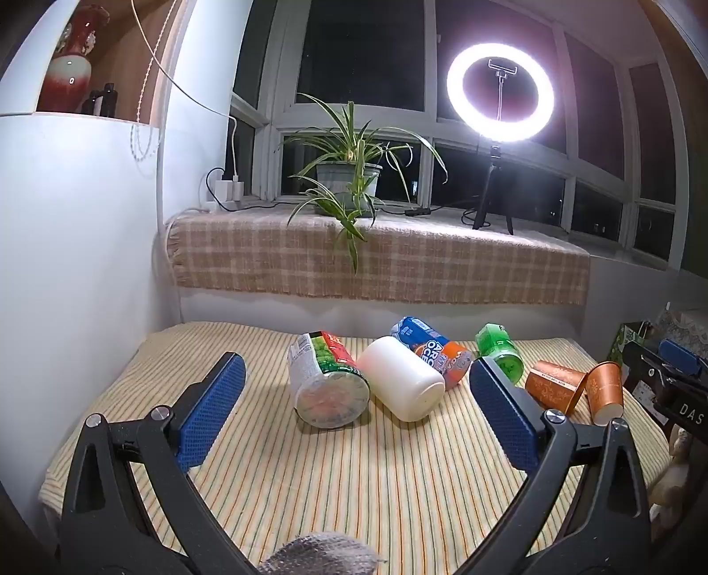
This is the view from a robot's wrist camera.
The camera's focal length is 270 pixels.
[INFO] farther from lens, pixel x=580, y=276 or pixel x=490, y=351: pixel x=580, y=276
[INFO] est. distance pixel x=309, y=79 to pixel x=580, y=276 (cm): 124.7
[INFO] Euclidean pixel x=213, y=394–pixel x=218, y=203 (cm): 61.2
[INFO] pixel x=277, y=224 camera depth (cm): 43.9
